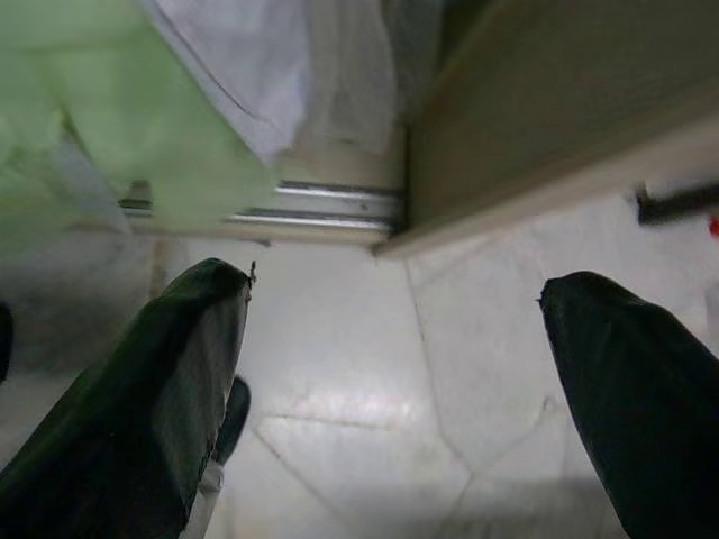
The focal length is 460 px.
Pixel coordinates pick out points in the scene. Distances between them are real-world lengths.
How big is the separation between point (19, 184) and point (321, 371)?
16.58 inches

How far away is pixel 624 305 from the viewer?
7.7 centimetres

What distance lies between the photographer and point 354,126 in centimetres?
43.8

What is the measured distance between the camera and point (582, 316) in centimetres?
8.4

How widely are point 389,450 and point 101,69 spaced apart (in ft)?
1.96

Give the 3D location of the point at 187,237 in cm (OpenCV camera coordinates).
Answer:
(-23.4, -3.8, 61.5)

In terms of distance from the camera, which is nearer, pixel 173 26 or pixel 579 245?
pixel 173 26

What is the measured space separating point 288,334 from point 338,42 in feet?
1.38

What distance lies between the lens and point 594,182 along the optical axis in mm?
237

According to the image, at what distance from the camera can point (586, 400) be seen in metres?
0.08

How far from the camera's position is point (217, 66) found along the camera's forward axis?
0.22 meters

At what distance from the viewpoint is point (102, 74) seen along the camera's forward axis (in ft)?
0.70

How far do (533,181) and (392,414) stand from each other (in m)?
0.48

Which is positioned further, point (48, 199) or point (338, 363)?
point (338, 363)

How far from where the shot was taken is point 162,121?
0.25 m

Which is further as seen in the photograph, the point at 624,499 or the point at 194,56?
the point at 194,56

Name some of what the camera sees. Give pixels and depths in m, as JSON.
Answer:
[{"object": "track", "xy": [327, 207], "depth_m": 0.568}, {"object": "green garment", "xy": [114, 125], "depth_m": 0.245}]

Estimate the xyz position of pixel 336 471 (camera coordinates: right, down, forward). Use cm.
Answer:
(-3.3, 28.9, 64.1)
